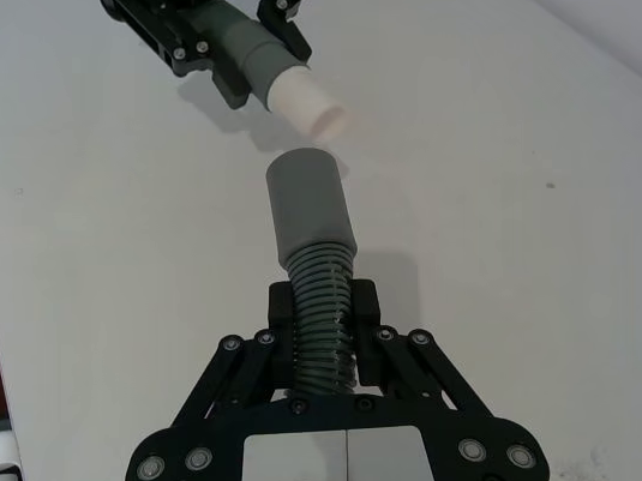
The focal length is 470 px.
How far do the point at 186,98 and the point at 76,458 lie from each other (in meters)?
0.231

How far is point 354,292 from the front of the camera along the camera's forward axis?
16.4 cm

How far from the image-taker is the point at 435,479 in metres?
0.096

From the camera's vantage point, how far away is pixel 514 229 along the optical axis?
0.879 feet

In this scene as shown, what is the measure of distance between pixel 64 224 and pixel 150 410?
0.126 metres

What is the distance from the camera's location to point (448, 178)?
28.8 centimetres

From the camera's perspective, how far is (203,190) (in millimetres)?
282

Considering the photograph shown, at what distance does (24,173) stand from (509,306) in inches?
11.60

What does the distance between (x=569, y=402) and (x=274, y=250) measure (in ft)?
0.528

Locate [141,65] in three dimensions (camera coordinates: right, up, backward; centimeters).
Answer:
(-13.3, 12.9, -34.2)

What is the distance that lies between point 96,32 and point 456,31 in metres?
0.280

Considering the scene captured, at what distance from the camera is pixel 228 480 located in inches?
3.78

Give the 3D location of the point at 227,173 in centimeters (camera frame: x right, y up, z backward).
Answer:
(-5.8, 4.1, -28.9)

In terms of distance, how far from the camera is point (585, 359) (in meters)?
0.228

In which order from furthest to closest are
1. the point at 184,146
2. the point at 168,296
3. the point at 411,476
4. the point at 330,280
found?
1. the point at 184,146
2. the point at 168,296
3. the point at 330,280
4. the point at 411,476

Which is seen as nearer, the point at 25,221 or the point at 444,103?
the point at 25,221

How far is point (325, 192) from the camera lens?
0.175 meters

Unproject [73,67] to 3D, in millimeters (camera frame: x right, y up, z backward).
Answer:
(-183, 128, -341)

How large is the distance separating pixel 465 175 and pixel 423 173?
0.025 metres

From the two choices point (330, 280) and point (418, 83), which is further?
point (418, 83)

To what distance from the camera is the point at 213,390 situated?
0.433 feet

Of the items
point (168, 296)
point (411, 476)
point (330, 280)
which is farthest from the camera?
point (168, 296)

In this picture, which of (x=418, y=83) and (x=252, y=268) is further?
(x=418, y=83)
